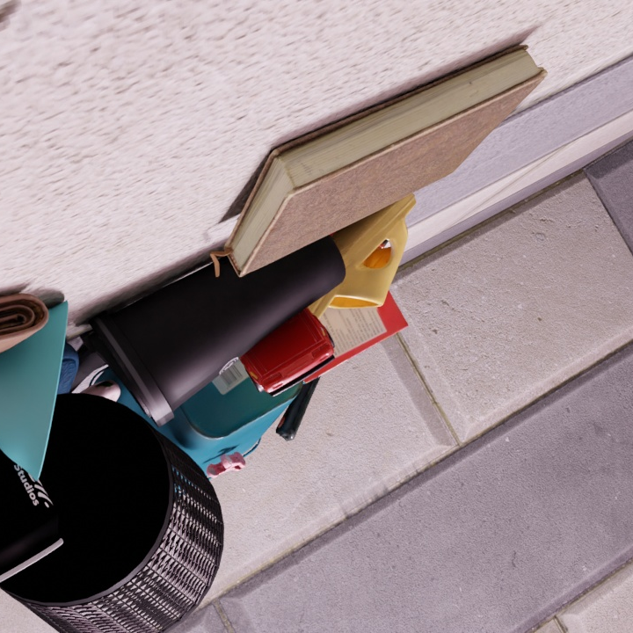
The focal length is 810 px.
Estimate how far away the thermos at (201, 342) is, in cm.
69.0
